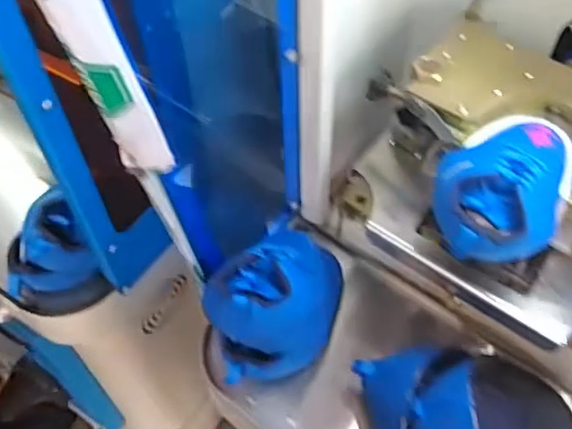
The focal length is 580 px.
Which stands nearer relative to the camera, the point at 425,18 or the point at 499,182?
the point at 499,182

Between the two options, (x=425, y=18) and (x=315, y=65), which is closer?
(x=315, y=65)

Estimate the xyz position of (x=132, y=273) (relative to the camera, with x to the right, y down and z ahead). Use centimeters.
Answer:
(-18.1, 6.6, 73.8)

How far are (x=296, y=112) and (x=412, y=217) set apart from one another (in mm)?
192

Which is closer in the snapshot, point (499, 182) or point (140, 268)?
point (499, 182)

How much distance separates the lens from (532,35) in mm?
642

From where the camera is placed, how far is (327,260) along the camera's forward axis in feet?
2.292

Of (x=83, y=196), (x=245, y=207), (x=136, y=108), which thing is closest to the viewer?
(x=136, y=108)

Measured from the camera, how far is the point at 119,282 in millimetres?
725

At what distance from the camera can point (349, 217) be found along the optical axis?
777 millimetres

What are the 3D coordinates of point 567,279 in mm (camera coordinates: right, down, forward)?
(274, 62, 558)

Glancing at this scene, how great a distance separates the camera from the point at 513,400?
61.1cm

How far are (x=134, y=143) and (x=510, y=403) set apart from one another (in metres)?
0.457

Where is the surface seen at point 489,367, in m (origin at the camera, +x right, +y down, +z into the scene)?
(0.212, 0.155, 0.616)

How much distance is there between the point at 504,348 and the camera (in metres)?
0.678

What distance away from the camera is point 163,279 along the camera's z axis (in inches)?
35.50

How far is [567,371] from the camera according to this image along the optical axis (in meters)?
0.666

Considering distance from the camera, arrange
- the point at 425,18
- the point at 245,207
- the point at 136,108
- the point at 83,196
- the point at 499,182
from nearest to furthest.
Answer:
the point at 136,108, the point at 499,182, the point at 83,196, the point at 425,18, the point at 245,207

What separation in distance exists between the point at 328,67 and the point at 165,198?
1.119 feet

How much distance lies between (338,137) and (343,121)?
2.3 centimetres

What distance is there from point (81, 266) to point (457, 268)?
417mm

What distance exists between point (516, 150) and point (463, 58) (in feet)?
0.431

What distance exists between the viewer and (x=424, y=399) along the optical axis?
1.886 ft
